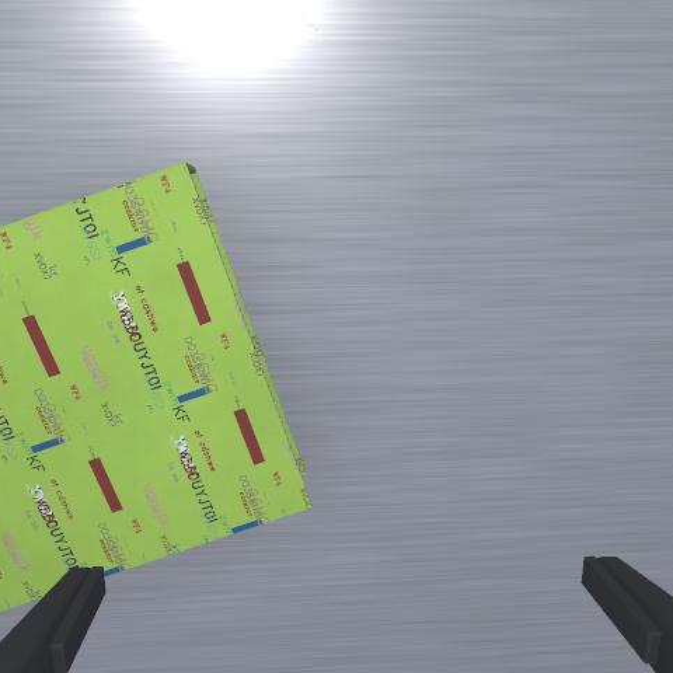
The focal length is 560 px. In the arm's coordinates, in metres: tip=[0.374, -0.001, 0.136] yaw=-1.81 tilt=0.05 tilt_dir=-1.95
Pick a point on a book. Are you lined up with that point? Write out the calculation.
Book: pixel (49, 411)
Where the gripper would land: (303, 396)
Gap right in the picture ≈ -0.090 m
Gap up in the picture ≈ 0.007 m (measured parallel to the ground, though from here the point appears below the landing spot)
Picture right, in the arm's axes = (cos(yaw), sin(yaw)) = (cos(-1.81), sin(-1.81)) = (-0.237, -0.972)
Picture up, in the arm's axes = (-sin(yaw), cos(yaw)) = (0.972, -0.237)
Move = gap right × picture right + gap up × picture up = -0.090 × (-0.237, -0.972) + 0.007 × (0.972, -0.237) = (0.028, 0.086) m
New position = tip + move = (0.374, -0.001) + (0.028, 0.086) = (0.402, 0.085) m
Length of the move = √(0.028² + 0.086²) = 0.090 m
Lined up (within 0.02 m)? 0.090 ≥ 0.02, so no
